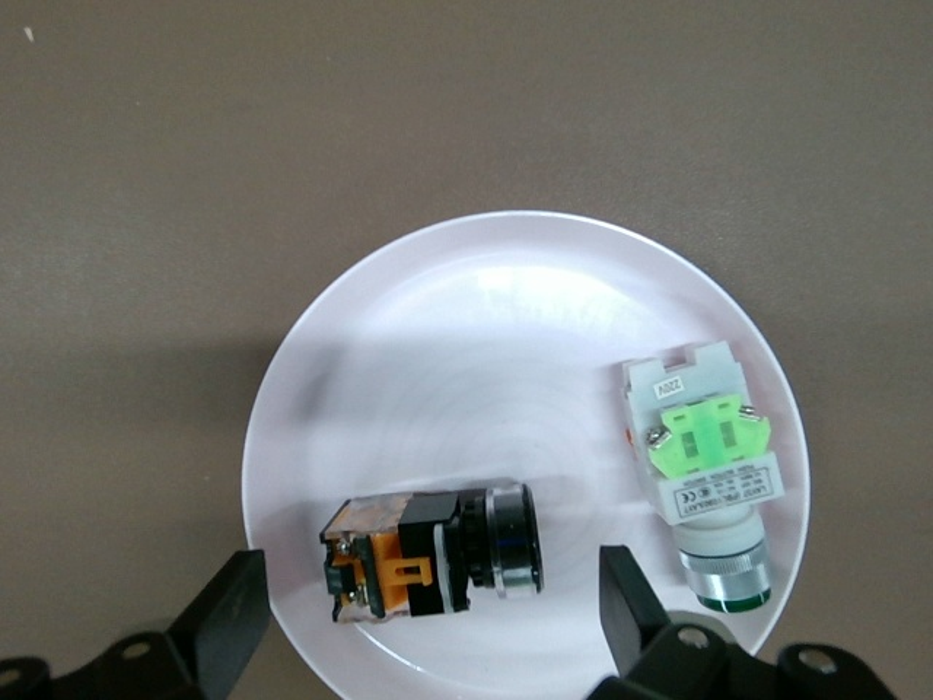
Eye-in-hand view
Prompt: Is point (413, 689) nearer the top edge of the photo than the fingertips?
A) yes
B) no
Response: B

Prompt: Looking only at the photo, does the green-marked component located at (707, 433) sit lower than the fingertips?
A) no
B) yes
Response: A

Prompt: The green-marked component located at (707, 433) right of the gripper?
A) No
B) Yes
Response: B

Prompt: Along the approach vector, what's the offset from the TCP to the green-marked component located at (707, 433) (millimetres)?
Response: 8 millimetres

